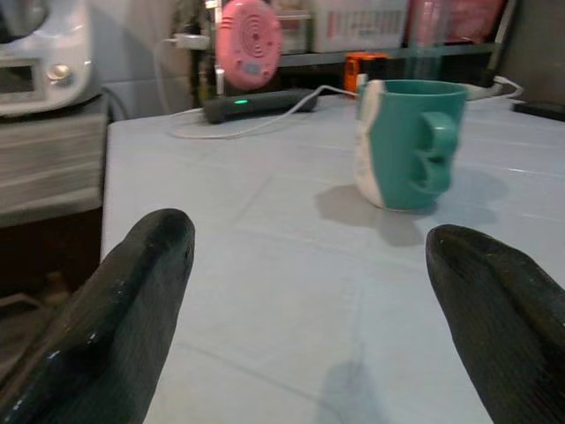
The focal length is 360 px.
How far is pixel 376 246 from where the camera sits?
9.65 inches

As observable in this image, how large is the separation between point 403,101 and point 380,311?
0.454ft

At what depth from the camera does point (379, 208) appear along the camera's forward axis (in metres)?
0.296

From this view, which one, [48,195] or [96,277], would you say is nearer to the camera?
[96,277]

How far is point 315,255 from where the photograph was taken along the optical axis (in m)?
0.239

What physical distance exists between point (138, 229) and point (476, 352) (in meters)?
0.080

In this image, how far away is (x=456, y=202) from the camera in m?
0.299

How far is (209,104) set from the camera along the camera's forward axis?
1.848ft

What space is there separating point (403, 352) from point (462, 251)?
100mm

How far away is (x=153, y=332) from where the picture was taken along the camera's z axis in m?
0.073

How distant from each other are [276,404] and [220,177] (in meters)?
0.259

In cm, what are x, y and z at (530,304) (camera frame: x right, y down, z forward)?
(4.3, 1.6, 6.3)

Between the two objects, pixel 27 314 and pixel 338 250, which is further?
pixel 27 314

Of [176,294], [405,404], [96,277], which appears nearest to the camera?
[96,277]

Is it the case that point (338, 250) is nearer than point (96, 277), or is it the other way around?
point (96, 277)

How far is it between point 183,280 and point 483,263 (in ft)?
0.236

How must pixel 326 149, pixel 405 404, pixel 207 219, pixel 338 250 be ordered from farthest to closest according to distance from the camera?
pixel 326 149 → pixel 207 219 → pixel 338 250 → pixel 405 404

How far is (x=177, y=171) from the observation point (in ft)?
1.285

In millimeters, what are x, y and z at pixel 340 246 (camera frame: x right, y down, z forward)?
(37, 24, 247)

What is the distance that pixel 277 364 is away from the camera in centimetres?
16.3

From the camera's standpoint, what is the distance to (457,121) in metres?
0.243

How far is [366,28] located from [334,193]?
567mm

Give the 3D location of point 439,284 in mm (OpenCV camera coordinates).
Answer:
(40, 19, 94)
